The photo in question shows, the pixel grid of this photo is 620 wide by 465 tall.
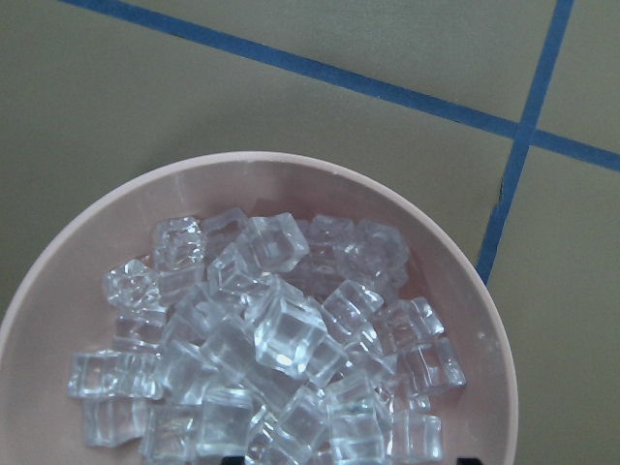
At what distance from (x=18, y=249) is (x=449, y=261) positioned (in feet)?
0.793

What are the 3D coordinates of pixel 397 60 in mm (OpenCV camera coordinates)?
(51, -100, 264)

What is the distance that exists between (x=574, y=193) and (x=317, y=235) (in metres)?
0.166

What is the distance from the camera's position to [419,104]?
0.264 metres

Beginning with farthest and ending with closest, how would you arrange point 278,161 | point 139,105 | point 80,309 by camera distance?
point 139,105 → point 80,309 → point 278,161

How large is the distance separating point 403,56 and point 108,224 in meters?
0.189

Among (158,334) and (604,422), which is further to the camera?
(604,422)

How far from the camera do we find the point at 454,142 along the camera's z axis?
265 mm

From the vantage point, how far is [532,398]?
0.885 ft

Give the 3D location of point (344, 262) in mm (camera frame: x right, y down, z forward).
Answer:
(16, 15, 210)

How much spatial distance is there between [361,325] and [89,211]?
0.128m

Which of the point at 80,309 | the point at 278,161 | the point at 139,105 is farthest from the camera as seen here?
the point at 139,105

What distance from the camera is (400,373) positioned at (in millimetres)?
216

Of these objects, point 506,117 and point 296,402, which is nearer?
point 296,402

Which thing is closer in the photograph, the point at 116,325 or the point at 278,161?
the point at 278,161

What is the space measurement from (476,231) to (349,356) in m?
0.113

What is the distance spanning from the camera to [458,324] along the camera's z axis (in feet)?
0.645

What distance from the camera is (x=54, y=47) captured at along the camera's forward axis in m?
0.260

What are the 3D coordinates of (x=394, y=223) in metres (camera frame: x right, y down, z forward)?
(0.035, -0.003, 0.189)

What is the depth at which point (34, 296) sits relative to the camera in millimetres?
171

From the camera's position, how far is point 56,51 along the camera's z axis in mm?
260

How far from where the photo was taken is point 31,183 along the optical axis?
26.1 centimetres

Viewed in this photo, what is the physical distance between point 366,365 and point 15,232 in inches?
8.48
